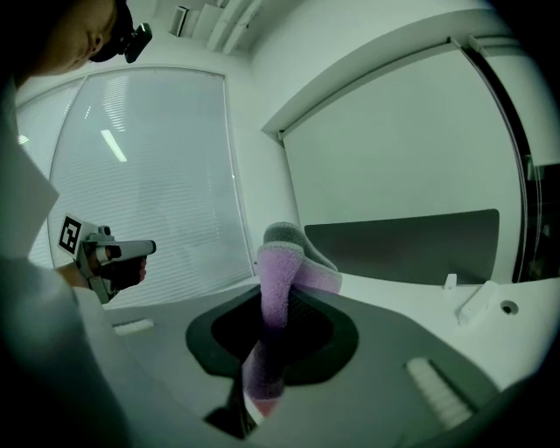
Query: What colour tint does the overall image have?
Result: Green
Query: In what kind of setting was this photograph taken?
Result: It was taken indoors, in a room with pale walls and large windows covered by blinds.
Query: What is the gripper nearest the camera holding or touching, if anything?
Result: A purple and grey fabric item, resembling a sock
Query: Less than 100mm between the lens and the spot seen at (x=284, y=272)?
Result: Yep.
